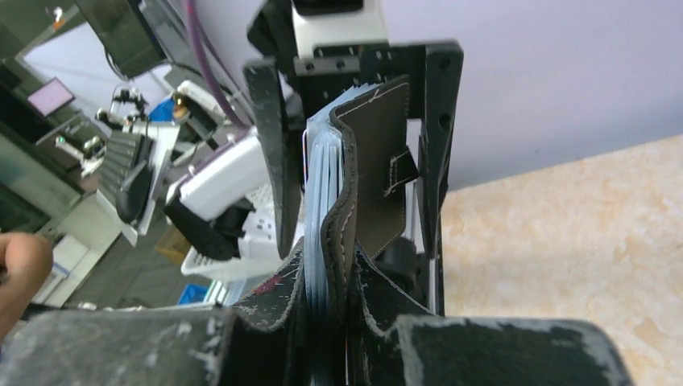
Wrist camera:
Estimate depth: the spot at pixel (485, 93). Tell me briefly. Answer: I'd say 632 millimeters.
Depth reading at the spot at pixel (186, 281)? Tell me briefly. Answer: It's roughly 2433 millimeters from the lens.
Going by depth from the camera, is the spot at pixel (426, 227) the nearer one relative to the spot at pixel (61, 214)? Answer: Yes
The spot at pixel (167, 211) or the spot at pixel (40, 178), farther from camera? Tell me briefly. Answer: The spot at pixel (40, 178) is the more distant one.
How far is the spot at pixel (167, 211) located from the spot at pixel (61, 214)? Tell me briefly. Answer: I get 5221 millimeters.
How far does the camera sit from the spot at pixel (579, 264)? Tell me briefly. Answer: 500 millimeters.
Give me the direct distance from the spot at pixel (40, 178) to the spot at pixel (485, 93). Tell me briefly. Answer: Just about 5388 millimeters.
